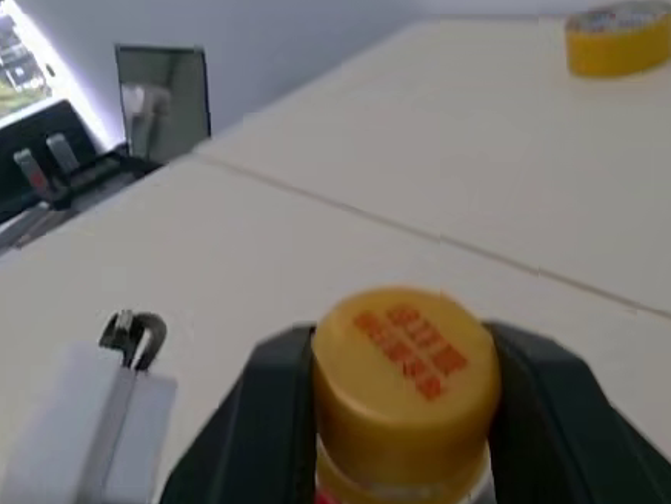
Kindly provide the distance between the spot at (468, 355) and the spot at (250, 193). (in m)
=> 0.468 m.
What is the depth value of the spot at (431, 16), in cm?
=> 78.0 cm.
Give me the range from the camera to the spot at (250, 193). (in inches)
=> 21.2 in.
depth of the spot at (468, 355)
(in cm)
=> 8.3 cm.
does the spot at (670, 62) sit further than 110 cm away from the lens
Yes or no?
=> No.
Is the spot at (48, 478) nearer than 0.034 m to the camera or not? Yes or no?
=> No.
